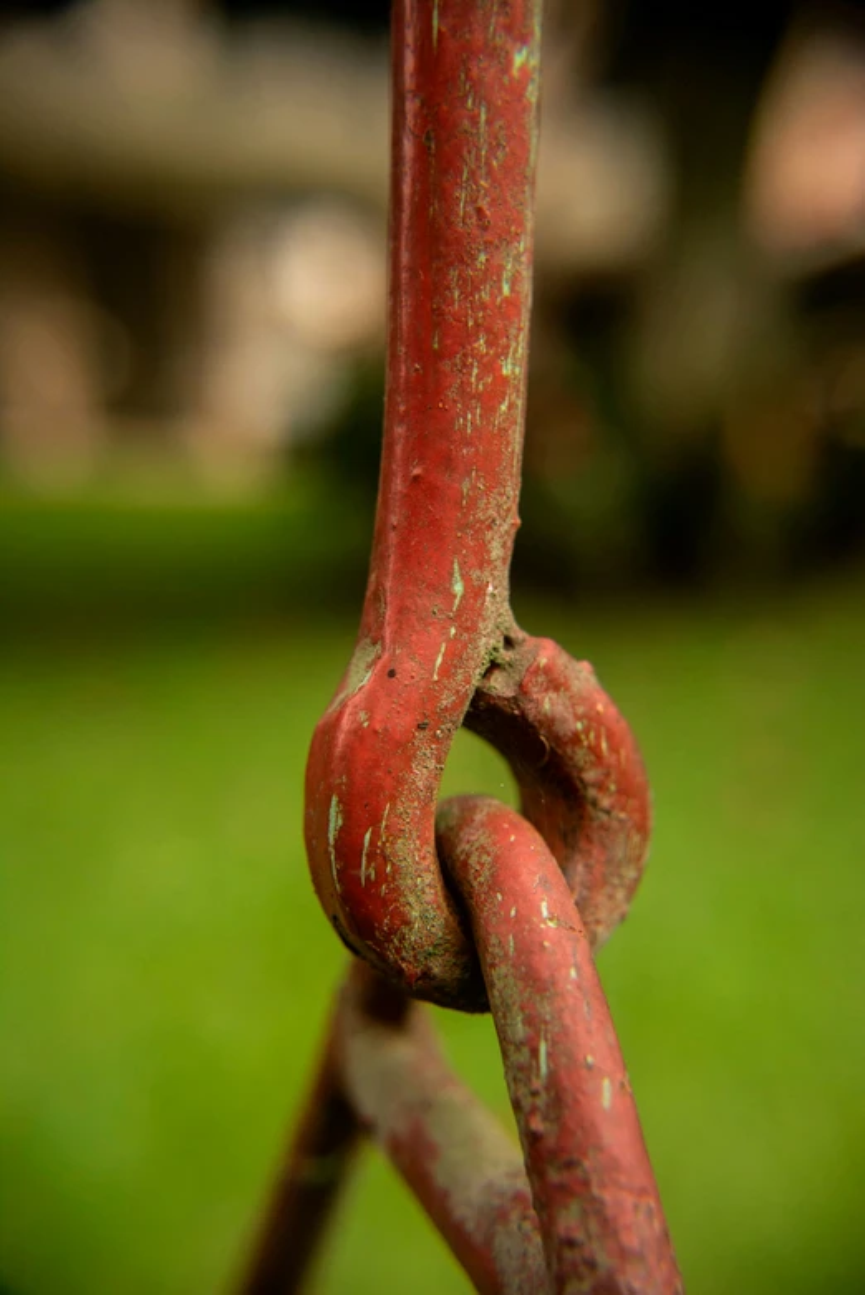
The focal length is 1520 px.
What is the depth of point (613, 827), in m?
0.213
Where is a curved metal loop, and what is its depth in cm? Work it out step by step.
Pixel: (403, 812)
Edges: (320, 895), (625, 726)
Span in pixels = sqrt((625 - 320)^2 + (895 - 726)^2) = 349 px
True span ≈ 4.6 cm
Distance from the camera = focal length * true span / span in pixels = 1520 * 4.6 / 349 = 20.0 cm
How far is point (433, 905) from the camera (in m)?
0.197
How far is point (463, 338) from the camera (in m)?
0.190
